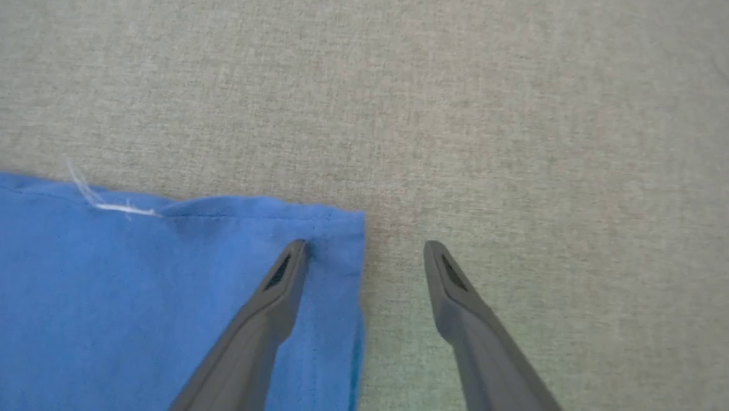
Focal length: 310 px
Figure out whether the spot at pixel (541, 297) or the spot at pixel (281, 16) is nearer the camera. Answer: The spot at pixel (541, 297).
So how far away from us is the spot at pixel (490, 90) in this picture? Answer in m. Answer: 0.136 m.
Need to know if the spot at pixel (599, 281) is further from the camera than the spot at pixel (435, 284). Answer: Yes.
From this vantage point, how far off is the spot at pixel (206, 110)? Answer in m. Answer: 0.129 m.
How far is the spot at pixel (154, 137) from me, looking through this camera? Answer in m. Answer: 0.125 m.
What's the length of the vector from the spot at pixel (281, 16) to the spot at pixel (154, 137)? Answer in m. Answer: 0.079 m.
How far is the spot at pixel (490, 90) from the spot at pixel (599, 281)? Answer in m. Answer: 0.092 m.
